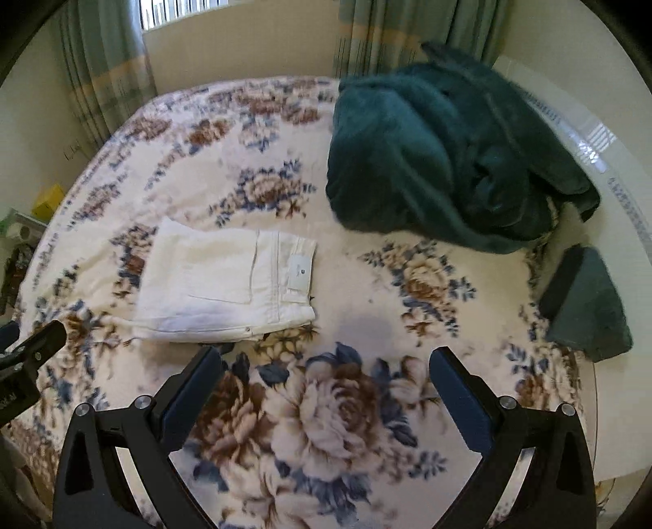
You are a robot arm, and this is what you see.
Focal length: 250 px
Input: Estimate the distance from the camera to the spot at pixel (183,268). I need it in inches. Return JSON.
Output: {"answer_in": 15.8}
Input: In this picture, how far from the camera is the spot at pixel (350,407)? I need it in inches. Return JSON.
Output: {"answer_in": 13.6}
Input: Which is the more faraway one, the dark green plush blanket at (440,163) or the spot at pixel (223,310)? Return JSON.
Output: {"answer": "dark green plush blanket at (440,163)"}
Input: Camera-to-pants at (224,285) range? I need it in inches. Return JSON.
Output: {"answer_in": 15.5}
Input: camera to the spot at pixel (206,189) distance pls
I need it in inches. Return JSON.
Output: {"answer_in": 21.1}
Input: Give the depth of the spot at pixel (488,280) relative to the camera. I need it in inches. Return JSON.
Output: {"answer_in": 18.9}
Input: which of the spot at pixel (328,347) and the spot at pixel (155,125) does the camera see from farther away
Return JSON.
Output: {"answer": "spot at pixel (155,125)"}
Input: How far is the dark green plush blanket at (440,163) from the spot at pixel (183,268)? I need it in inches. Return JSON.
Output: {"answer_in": 21.0}
